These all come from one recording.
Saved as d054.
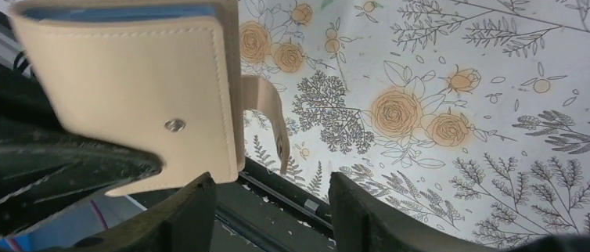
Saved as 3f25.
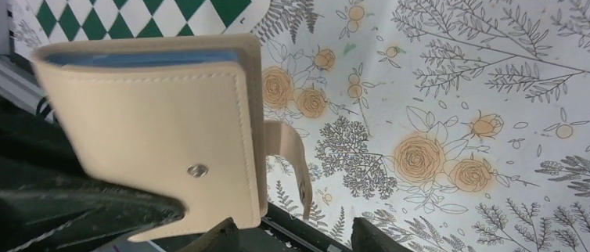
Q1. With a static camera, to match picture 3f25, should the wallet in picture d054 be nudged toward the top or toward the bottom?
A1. Toward the bottom.

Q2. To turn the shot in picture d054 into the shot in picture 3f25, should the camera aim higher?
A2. Yes.

